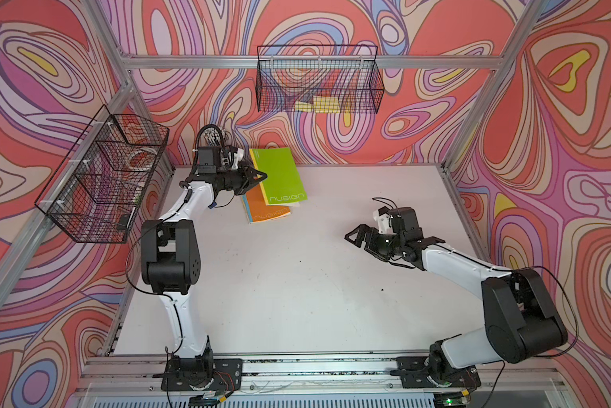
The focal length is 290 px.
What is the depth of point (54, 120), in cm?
67.0
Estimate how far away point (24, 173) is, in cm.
59.2
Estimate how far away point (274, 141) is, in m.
1.169
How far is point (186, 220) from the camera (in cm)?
56.2
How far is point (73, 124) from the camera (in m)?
0.726
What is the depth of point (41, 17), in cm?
63.9
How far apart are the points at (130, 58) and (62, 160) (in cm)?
40.4
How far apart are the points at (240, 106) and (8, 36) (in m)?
0.606
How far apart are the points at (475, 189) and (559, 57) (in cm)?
47.4
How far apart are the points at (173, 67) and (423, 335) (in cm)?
110.6
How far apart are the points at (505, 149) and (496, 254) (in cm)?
34.9
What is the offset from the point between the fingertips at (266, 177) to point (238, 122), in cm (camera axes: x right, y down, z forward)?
-12.5, -21.6, 17.5
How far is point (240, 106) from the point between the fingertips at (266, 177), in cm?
31.6
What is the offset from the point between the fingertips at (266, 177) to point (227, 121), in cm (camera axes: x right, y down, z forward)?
-16.5, -22.1, 17.8
